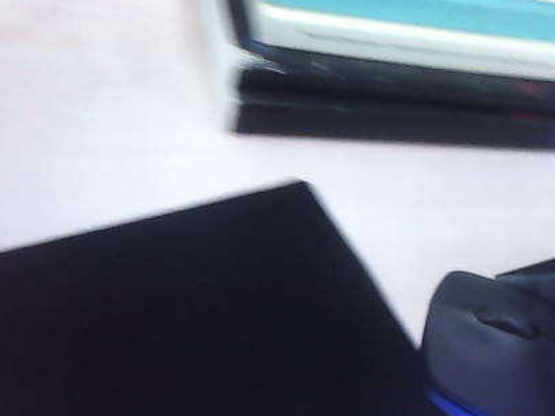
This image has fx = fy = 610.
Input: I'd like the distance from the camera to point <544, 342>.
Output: 0.191 m
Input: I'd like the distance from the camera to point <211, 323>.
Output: 0.324 m
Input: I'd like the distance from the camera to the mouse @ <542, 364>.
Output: 0.187 m
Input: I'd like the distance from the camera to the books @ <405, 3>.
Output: 0.405 m
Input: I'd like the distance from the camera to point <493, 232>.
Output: 0.413 m
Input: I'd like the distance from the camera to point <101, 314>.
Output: 0.315 m
